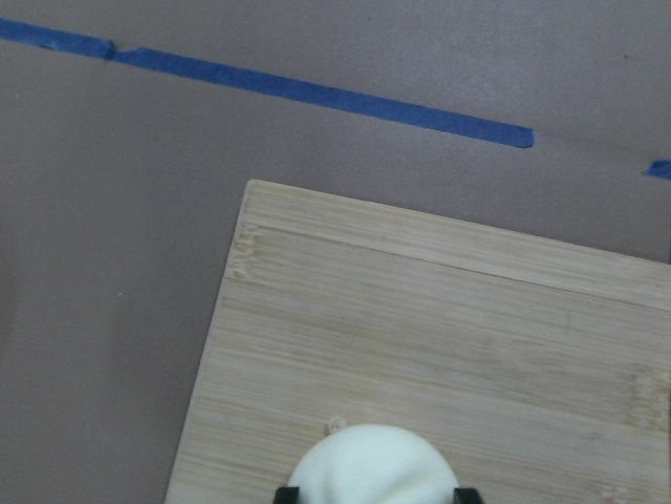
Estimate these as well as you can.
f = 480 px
nearer of the spot at pixel <610, 264> and the spot at pixel <339, 477>: The spot at pixel <339, 477>
depth reading for the spot at pixel <287, 414>: 7.1in
depth of the spot at pixel <120, 369>: 7.7in
